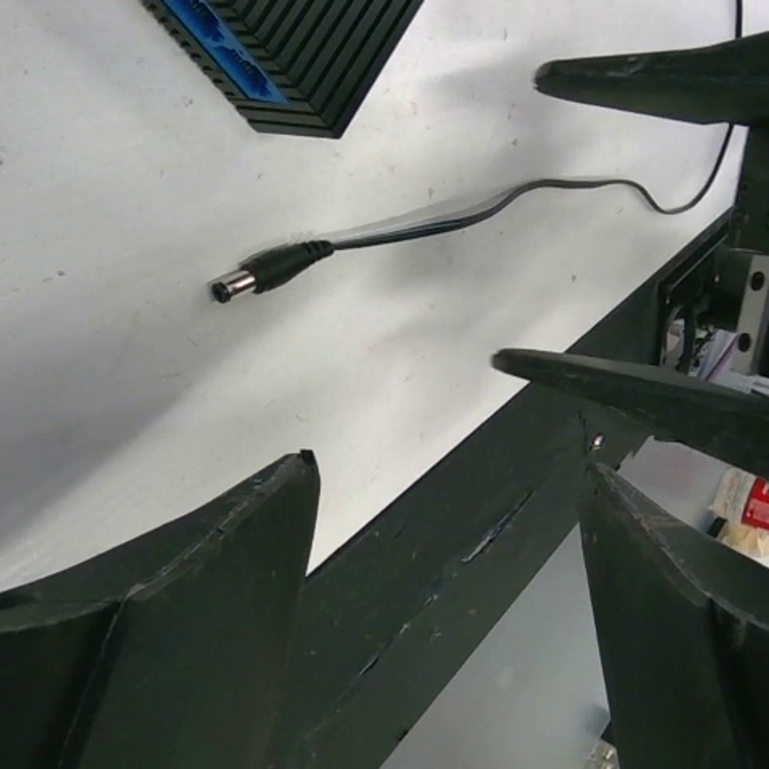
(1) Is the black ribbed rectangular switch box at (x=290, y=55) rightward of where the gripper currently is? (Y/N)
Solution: N
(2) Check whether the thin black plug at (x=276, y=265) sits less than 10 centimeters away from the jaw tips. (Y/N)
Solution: Y
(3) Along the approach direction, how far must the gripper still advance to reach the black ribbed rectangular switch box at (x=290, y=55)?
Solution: 2.0 inches
